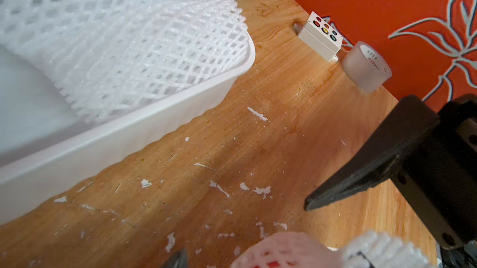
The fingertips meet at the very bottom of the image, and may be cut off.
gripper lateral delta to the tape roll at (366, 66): 7 in right
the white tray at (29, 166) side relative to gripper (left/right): left
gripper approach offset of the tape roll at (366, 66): 15 in
